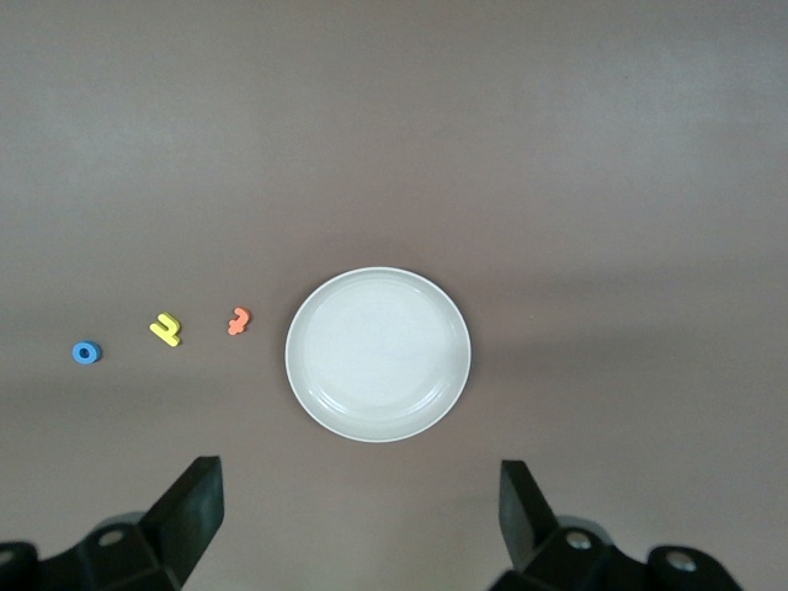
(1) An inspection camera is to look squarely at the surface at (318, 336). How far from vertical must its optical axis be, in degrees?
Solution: 12
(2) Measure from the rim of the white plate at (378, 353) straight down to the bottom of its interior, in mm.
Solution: 18
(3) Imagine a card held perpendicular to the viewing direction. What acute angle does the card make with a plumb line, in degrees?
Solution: 77
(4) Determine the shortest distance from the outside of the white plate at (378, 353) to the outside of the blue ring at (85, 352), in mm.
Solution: 200
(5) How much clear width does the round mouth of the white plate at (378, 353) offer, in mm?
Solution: 187
